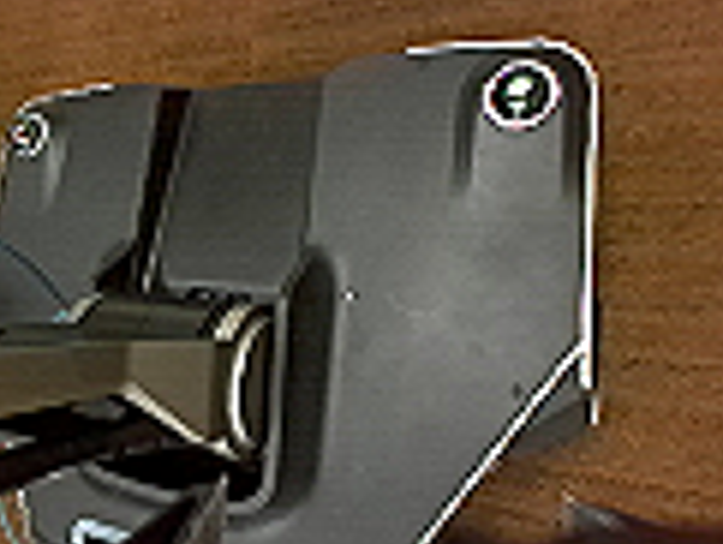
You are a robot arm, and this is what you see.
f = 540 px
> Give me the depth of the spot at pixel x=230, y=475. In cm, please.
45.7cm
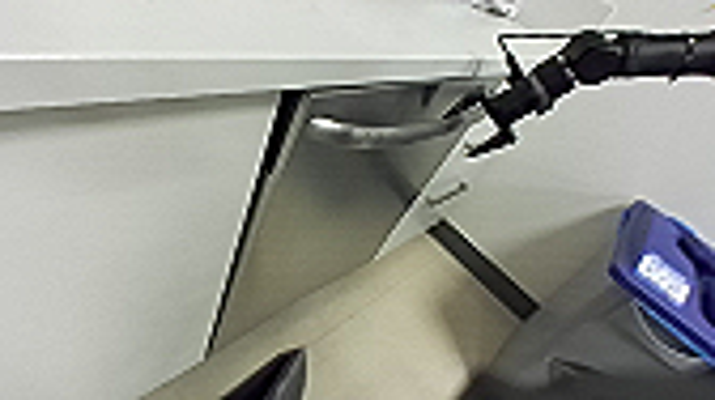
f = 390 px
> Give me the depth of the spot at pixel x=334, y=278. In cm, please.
119.6cm
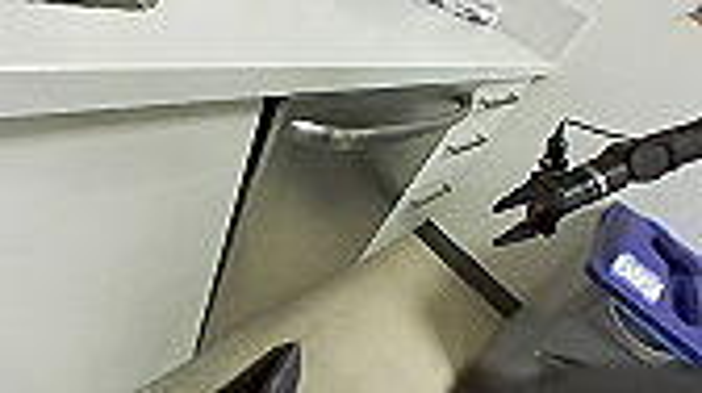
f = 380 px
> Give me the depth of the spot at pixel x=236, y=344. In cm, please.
107.2cm
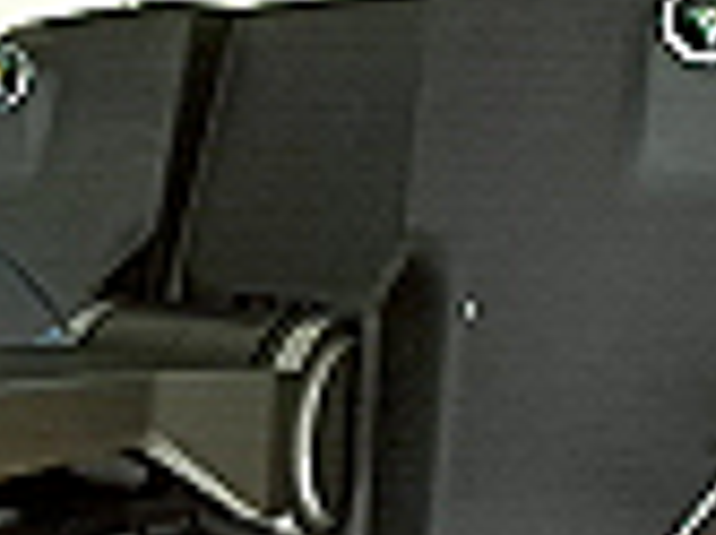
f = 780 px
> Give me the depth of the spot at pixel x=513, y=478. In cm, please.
42.2cm
